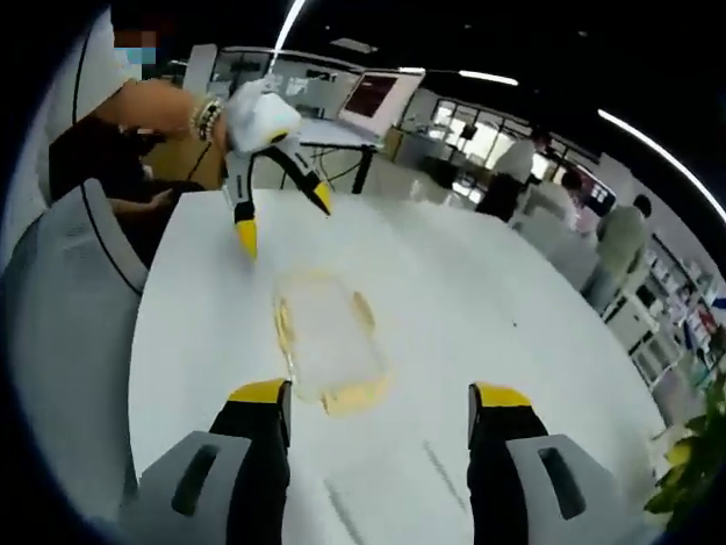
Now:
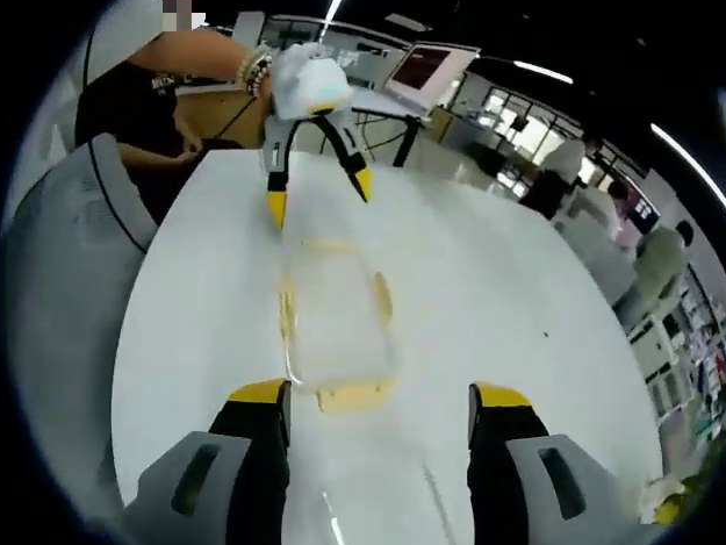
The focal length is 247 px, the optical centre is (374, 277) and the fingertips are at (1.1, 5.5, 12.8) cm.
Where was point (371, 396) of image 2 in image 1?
[369, 398]
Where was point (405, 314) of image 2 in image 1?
[387, 324]
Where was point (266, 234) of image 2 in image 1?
[244, 267]
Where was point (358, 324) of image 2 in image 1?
[346, 337]
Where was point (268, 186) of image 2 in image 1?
[236, 218]
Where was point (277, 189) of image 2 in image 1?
[244, 219]
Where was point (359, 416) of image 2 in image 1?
[361, 415]
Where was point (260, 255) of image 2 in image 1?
[243, 286]
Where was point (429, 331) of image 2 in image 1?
[409, 337]
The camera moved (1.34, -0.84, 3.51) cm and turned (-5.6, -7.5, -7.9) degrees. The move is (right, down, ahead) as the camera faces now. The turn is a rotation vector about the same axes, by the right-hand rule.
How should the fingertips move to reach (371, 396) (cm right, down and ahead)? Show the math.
In image 1: (369, 398)
Lens distortion: small
Corrected for the turn = (369, 398) rotated by (5.6, 7.5, 7.9) degrees = (387, 370)
Parallax in y = 370 - 396 = -26 px
Pixels from centre = 370 - 277 = 93 px
Depth = (focal length · move down - pixels from centre · move ahead) / parallax = (247 · (-0.84) - 93 · 3.51) / (-26) = (-207.48 - 326.43) / (-26) = -533.91 / (-26) = 20.5 cm
Right of the camera ≈ -0.3 cm
Down from the camera ≈ 10.8 cm
From the fingertips = (right, down, depth) - fingertips = (-0.3, 10.8, 20.5) - (1.1, 5.5, 12.8) = (-1.4, 5.3, 7.7) cm
Would closing now pinch that exact spot? no
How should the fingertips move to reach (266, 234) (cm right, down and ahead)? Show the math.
In image 1: (244, 267)
Lens distortion: too large to triangulate
Depth by eye ≈ 29.7 cm
Right of the camera ≈ -14.1 cm
Down from the camera ≈ -5.6 cm
From the fingertips = (right, down, depth) - fingertips = (-14.1, -5.6, 29.7) - (1.1, 5.5, 12.8) = (-15.2, -11.1, 16.9) cm
Would closing now pinch that exact spot? no
